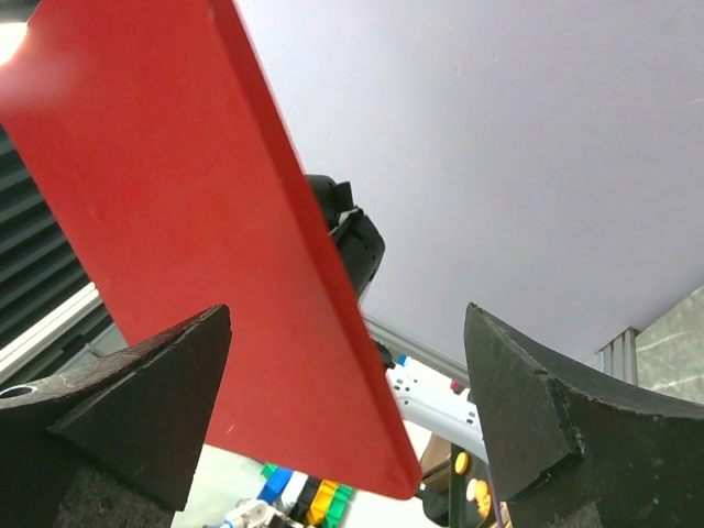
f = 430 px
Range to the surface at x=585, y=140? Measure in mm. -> 585
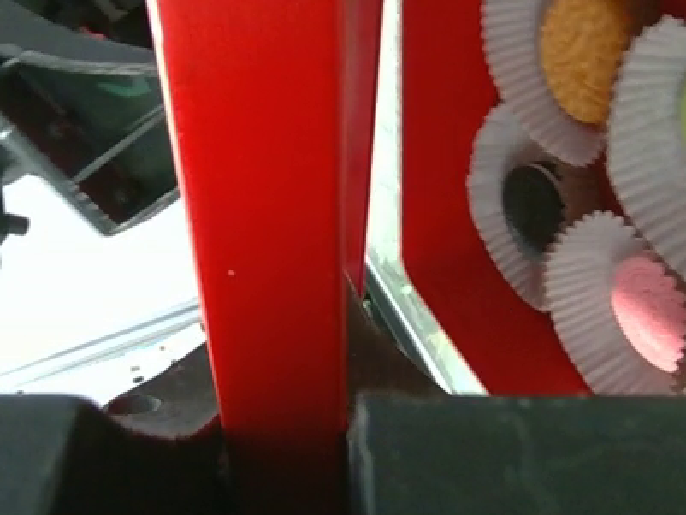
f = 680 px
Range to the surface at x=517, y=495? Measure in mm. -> 32
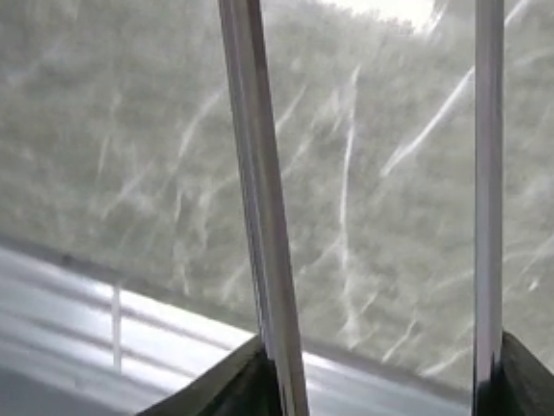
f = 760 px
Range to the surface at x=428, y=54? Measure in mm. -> 299
